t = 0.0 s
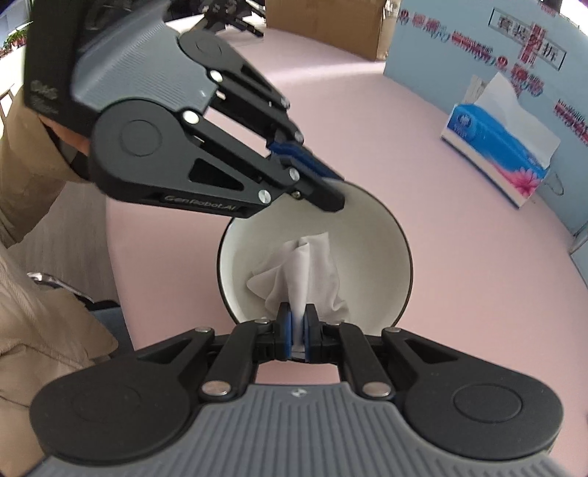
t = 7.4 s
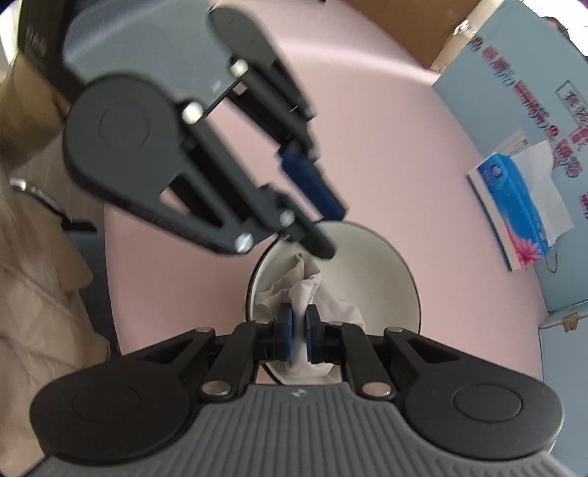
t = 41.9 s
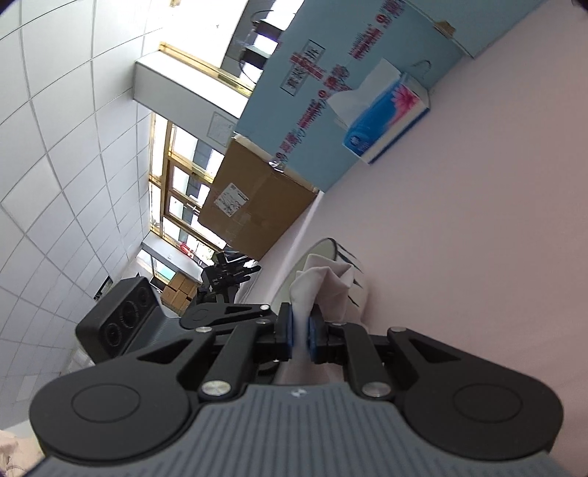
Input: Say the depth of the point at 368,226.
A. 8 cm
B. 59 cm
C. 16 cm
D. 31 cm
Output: D. 31 cm
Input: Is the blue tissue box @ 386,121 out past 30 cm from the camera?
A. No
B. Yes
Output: B. Yes
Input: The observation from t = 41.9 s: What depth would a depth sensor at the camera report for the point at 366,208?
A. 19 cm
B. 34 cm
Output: B. 34 cm
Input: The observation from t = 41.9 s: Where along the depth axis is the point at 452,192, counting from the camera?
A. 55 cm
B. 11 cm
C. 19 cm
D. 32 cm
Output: C. 19 cm
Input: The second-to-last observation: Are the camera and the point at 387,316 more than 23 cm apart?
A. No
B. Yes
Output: A. No
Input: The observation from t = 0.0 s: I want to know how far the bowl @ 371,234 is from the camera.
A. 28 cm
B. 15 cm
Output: B. 15 cm
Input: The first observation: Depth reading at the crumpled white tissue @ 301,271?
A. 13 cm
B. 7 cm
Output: A. 13 cm
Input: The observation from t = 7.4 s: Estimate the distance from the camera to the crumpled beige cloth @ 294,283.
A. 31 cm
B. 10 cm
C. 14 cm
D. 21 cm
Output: C. 14 cm
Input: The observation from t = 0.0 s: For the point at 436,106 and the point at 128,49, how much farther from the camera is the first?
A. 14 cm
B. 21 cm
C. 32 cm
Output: C. 32 cm
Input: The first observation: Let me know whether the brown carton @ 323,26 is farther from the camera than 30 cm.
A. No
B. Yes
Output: B. Yes
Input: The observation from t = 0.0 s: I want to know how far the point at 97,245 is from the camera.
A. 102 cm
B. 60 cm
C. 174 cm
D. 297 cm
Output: A. 102 cm
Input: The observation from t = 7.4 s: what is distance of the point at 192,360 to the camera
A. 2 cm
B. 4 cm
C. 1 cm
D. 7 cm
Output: D. 7 cm
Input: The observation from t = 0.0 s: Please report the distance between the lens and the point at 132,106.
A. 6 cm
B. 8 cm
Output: B. 8 cm
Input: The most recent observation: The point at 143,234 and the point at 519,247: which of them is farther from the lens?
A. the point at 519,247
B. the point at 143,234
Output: B. the point at 143,234
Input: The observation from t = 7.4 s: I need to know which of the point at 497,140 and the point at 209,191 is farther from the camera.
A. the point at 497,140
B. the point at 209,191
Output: A. the point at 497,140
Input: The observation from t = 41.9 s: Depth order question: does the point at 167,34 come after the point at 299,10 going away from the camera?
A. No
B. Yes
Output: B. Yes
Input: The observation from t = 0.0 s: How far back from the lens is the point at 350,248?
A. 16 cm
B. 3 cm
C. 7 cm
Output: A. 16 cm
